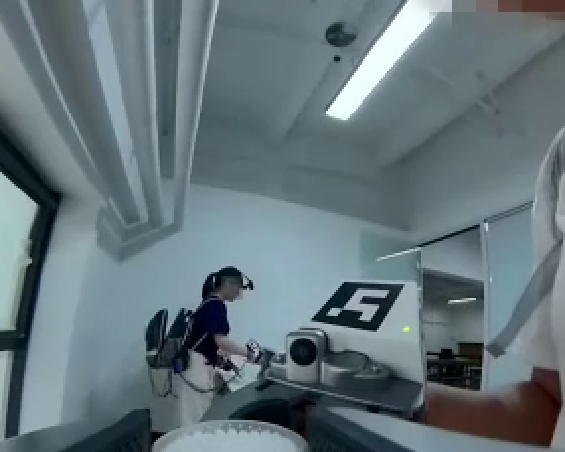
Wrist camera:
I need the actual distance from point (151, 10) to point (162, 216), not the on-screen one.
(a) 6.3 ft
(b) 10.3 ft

a

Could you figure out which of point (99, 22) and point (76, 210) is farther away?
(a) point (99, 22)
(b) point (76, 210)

b

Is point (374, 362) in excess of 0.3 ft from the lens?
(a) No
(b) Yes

b

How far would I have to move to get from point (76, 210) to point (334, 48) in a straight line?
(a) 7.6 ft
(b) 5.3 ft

a

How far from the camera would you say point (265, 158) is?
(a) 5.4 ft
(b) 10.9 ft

b

